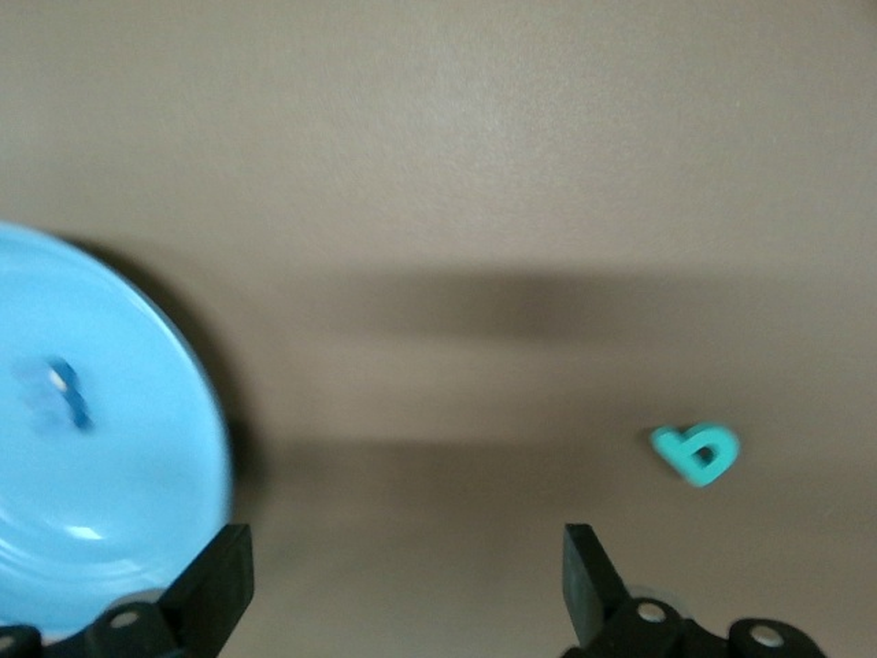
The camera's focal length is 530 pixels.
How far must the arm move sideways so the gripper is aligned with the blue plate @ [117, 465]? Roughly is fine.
About 15 centimetres to the left, I think.
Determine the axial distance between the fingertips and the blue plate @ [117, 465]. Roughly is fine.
Still 9 centimetres.
